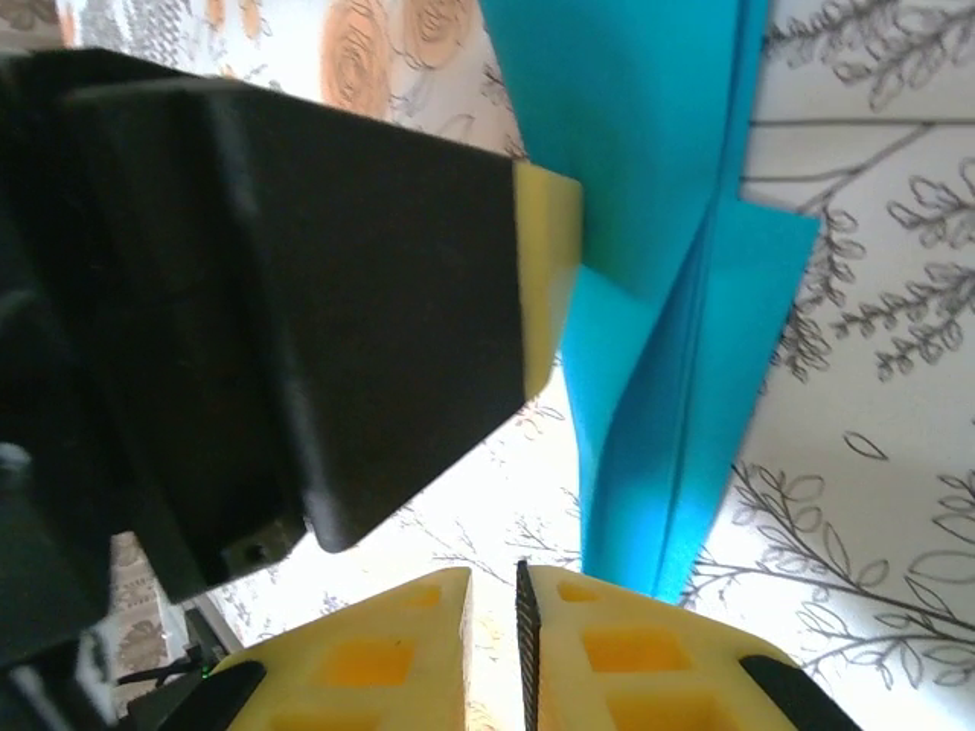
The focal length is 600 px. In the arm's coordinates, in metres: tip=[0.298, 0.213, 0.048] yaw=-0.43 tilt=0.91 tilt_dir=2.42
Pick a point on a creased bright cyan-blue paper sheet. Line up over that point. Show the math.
Creased bright cyan-blue paper sheet: at (631, 92)
Spot straight below the gripper: (633, 524)
Offset right in the picture ≈ 0.000 m
Offset up in the picture ≈ 0.077 m
Picture right, in the arm's axes = (cos(yaw), sin(yaw)) = (cos(-0.43), sin(-0.43)) = (0.909, -0.417)
Picture up, in the arm's axes = (-sin(yaw), cos(yaw)) = (0.417, 0.909)
Move = offset right × picture right + offset up × picture up = 0.000 × (0.909, -0.417) + 0.077 × (0.417, 0.909) = (0.032, 0.070) m
New position = tip + move = (0.298, 0.213) + (0.032, 0.070) = (0.330, 0.283) m
Distance to move = √(0.032² + 0.070²) = 0.077 m
Lined up already (within 0.02 m)? 0.077 ≥ 0.02, so no
